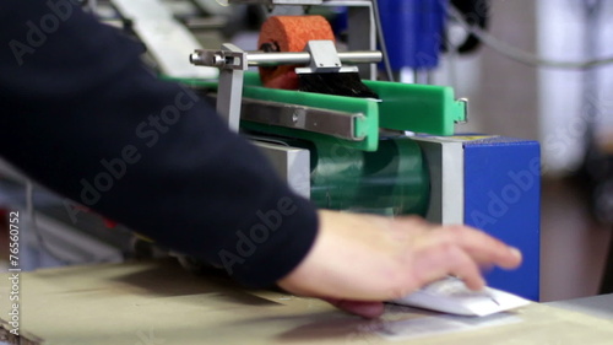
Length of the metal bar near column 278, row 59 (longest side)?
Around 0.17 m.
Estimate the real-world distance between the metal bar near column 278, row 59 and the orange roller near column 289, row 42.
Around 0.04 m.
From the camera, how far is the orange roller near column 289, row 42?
Around 1.25 m.
